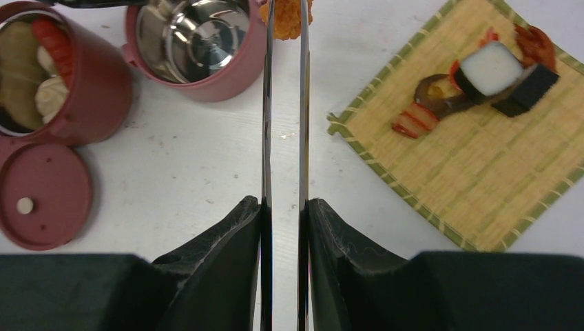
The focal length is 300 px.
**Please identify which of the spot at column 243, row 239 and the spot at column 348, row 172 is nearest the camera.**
the spot at column 243, row 239

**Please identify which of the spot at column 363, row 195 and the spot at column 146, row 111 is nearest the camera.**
the spot at column 363, row 195

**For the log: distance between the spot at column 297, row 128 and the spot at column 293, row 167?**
1.8 inches

